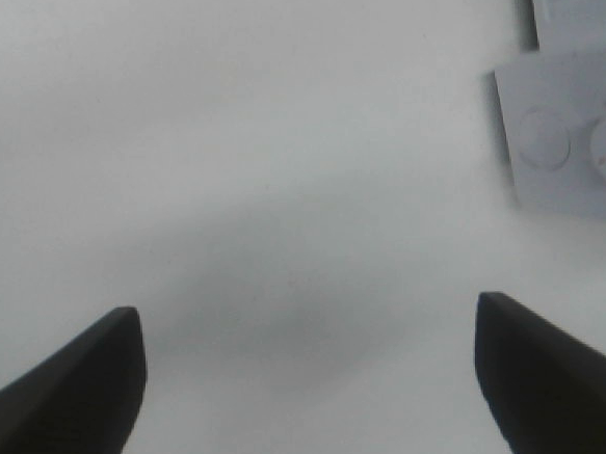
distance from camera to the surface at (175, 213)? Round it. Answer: Depth: 27 cm.
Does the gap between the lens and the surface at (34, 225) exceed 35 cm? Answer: nope
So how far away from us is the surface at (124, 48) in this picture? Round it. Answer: Around 25 cm.
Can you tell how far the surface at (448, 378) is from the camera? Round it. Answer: It's about 35 cm away.
